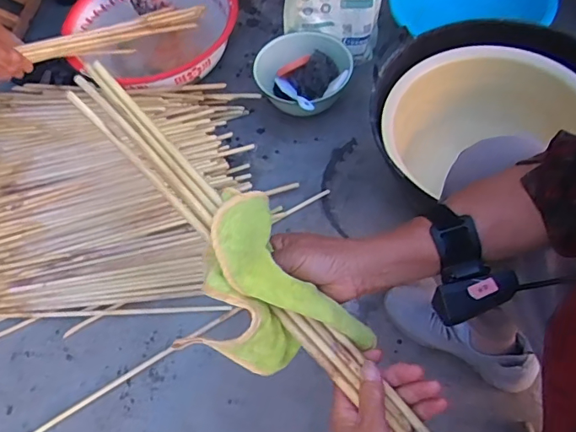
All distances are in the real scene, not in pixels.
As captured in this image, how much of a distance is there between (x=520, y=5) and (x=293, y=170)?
657 mm

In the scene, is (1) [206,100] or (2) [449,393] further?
(1) [206,100]

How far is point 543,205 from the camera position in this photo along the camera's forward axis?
15.39 inches

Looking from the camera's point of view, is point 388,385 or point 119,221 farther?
point 119,221

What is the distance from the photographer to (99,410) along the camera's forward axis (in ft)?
2.598

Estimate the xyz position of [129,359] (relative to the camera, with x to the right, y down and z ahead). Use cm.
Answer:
(-26.3, 23.9, 82.3)

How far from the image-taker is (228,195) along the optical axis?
1.503 feet

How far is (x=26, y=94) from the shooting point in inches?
42.66

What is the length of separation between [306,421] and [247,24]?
85.3 cm

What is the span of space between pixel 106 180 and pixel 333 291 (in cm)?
60.7

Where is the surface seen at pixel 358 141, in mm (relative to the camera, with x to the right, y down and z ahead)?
(137, -145, 959)

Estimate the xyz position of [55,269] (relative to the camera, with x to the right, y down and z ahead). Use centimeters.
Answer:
(-41.3, 9.5, 88.0)

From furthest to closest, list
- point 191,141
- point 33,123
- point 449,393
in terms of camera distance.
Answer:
point 33,123
point 191,141
point 449,393

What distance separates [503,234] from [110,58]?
0.909 m

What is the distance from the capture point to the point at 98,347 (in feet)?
2.753

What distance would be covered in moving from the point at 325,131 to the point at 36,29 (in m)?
0.841

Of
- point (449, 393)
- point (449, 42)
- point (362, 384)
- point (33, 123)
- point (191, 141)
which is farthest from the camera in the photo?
point (33, 123)

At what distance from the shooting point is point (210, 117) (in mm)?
981

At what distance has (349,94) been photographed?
3.341 feet

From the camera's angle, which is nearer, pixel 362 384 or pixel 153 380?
pixel 362 384

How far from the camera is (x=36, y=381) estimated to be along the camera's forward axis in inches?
32.18

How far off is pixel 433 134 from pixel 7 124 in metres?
0.871

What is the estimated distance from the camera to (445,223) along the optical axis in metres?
0.422
